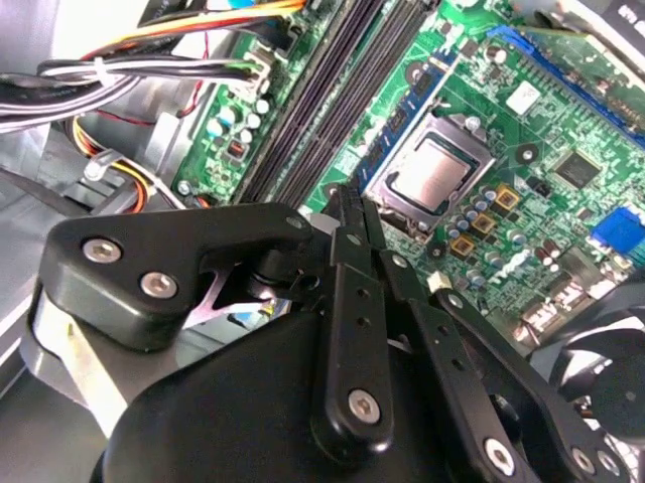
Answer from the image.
please estimate depth for the spot at pixel (235, 187)
Answer:
roughly 22.8 cm
Calculate the distance from the spot at pixel (319, 458) to the processor socket at pixel (434, 170).
Answer:
roughly 17.8 cm
Is the processor socket at pixel (434, 170) in excess of 30 cm from the lens?
Answer:
no
So how far away from us is the spot at pixel (426, 111) in this picture?
Answer:
roughly 19.9 cm
Estimate how far from the lens the spot at pixel (262, 206) is.
Answer:
roughly 11.6 cm
distance from the spot at pixel (235, 187) to the spot at pixel (426, 111)?
Answer:
roughly 11.1 cm
Quick one: the spot at pixel (134, 93) or the spot at pixel (378, 217), which is farther out from the camera?
Answer:
the spot at pixel (134, 93)
Checking: how far is the spot at pixel (248, 256) from my camera right now?
Answer:
roughly 10.6 cm
